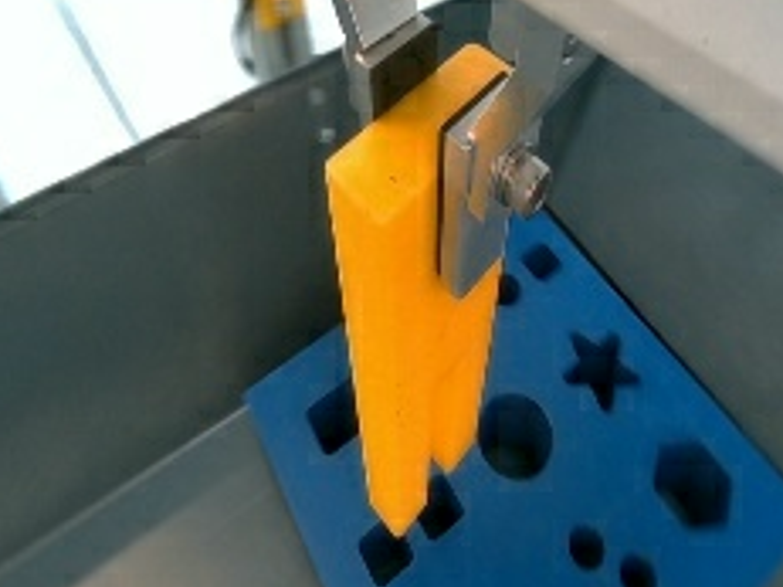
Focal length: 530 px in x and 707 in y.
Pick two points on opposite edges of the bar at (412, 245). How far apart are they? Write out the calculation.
Physical span ≈ 16.2 cm
Edge pixels: (403, 534), (417, 86)
Span in the image = √((417 - 403)² + (534 - 86)²) = 448 px
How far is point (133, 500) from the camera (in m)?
0.345
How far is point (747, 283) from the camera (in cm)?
35.0
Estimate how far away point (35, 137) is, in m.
0.329
